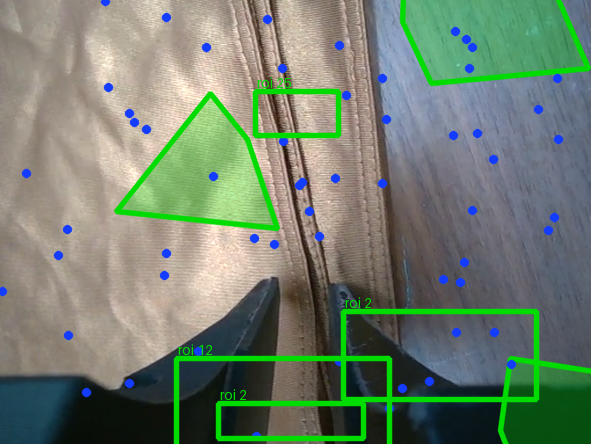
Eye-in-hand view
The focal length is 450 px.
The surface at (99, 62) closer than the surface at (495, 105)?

No.

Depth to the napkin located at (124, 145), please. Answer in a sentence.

The camera is 16.2 centimetres from the napkin located at (124, 145).

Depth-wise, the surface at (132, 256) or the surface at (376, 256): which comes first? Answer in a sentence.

The surface at (376, 256) is the nearer one.

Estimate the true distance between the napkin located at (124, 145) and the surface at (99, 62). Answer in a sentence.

My estimate is 2.9 centimetres.

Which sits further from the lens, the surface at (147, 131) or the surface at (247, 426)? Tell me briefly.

the surface at (147, 131)

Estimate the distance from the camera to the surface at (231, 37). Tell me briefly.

Roughly 14.2 centimetres.

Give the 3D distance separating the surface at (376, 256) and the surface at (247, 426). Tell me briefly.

~6.7 centimetres

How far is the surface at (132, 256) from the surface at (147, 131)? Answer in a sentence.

I get 4.8 centimetres.

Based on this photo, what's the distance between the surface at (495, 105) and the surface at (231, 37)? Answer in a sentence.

They're about 8.2 centimetres apart.

